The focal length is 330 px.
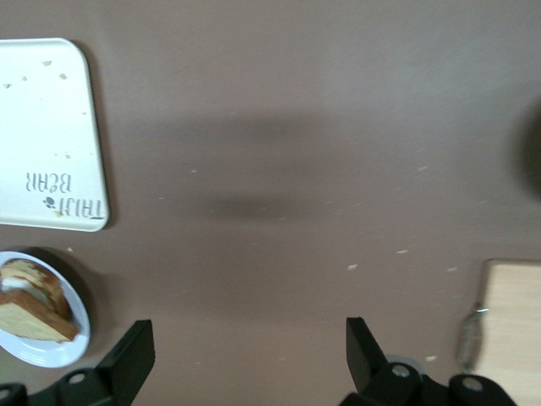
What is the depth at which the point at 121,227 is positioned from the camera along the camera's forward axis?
495mm

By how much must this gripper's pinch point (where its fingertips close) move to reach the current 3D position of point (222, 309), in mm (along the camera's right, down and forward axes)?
(-65, 102, 335)

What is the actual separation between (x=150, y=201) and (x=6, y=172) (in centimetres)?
24.6

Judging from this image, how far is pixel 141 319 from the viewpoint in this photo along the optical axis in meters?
0.538

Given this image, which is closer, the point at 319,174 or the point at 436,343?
the point at 319,174

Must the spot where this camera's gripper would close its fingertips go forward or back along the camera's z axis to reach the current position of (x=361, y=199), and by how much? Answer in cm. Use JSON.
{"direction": "forward", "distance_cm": 24.5}

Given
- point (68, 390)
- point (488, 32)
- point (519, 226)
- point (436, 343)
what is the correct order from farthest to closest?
1. point (436, 343)
2. point (519, 226)
3. point (488, 32)
4. point (68, 390)

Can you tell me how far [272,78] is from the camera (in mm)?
390

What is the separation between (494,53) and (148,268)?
523 millimetres

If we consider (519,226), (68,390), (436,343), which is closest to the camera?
(68,390)

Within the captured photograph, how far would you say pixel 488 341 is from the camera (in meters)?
0.414

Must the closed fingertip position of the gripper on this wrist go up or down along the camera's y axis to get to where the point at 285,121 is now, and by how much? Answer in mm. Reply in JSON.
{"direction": "up", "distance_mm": 161}

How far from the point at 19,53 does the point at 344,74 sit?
440 millimetres

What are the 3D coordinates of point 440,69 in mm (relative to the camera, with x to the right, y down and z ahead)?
(183, -146, 352)

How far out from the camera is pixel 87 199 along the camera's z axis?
1.602 ft

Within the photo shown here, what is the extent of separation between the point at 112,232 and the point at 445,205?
47.0cm

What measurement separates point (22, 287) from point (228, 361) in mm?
339

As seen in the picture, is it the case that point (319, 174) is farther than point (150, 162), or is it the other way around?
point (150, 162)

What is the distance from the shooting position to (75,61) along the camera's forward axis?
431 mm

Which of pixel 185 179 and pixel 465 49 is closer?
pixel 465 49

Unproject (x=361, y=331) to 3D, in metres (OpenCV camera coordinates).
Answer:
(0.036, 0.051, 0.131)

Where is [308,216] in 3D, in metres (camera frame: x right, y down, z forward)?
(0.048, 0.015, 0.429)

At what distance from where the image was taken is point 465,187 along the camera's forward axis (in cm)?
38.0

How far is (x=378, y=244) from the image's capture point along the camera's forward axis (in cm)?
42.0

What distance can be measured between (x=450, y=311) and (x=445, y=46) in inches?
12.76

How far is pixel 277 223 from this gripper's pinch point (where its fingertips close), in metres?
0.279

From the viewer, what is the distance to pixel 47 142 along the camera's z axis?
0.476m
